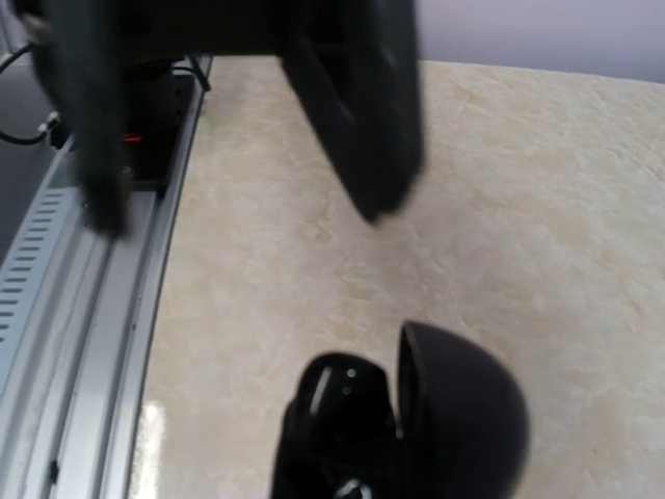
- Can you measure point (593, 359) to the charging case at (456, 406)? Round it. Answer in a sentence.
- It comes to 32 cm.
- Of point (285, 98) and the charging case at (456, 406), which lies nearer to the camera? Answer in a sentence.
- The nearer one is the charging case at (456, 406).
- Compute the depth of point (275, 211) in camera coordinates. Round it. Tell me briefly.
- Roughly 43 cm.
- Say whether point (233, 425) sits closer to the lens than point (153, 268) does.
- yes
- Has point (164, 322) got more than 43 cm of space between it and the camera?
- no
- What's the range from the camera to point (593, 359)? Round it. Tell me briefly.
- Estimated at 34 cm.
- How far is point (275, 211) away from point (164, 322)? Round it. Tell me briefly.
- About 13 cm.
